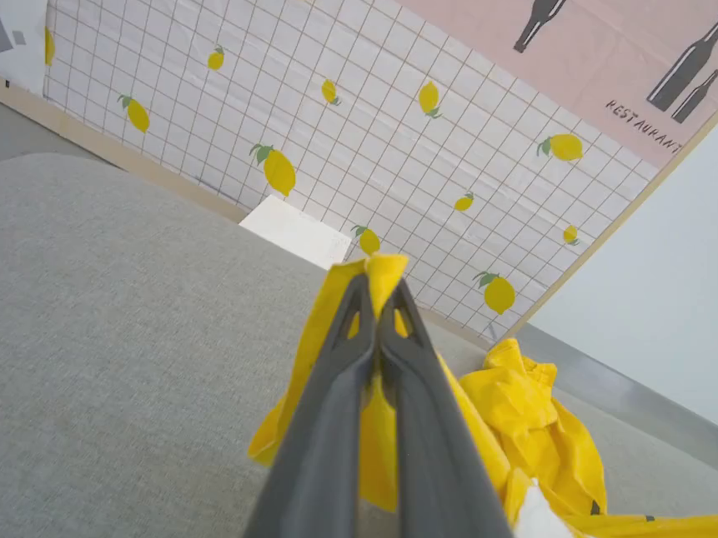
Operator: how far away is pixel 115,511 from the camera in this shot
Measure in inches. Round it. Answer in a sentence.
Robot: It's roughly 8 inches from the lens.
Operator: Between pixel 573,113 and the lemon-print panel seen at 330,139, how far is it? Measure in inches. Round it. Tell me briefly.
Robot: approx 18 inches
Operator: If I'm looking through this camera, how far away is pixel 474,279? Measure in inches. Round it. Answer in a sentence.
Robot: I'd estimate 38 inches.
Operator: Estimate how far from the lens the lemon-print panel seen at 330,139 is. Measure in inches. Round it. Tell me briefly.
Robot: 33 inches, roughly.
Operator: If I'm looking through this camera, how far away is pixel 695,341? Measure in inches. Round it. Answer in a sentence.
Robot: I'd estimate 44 inches.
